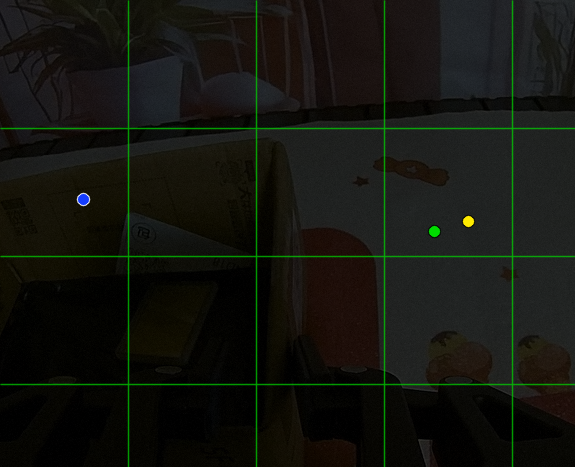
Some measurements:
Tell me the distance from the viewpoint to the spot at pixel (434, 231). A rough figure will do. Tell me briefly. It's 32 cm away.
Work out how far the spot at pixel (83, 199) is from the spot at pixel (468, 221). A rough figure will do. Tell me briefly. Roughly 25 cm.
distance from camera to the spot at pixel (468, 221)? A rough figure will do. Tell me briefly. Approximately 33 cm.
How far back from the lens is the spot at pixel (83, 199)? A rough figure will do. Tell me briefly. I'd say 24 cm.
